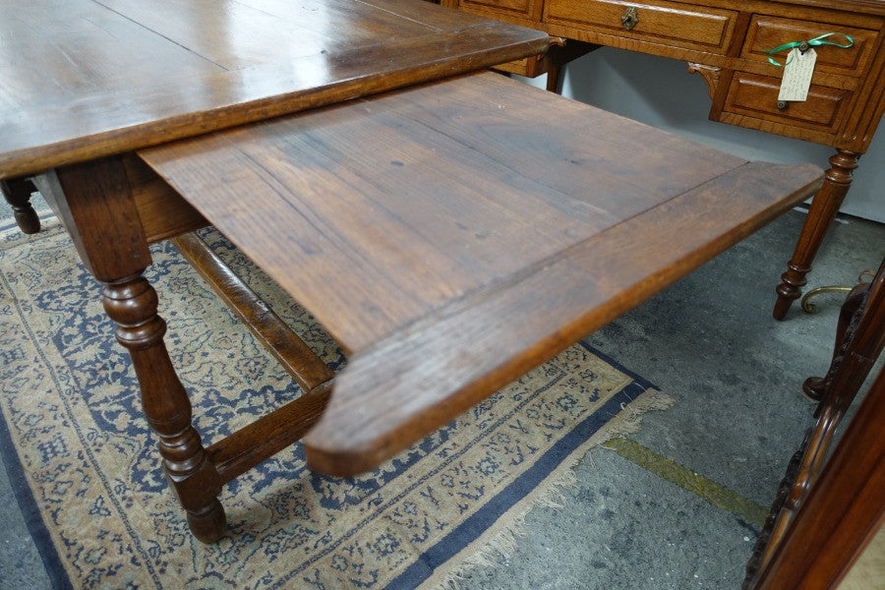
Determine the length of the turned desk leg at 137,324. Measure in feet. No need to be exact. 2 feet.
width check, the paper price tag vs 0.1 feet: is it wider Yes.
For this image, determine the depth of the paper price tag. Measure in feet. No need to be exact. 5 feet.
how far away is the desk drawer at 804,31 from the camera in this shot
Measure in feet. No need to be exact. 5 feet.
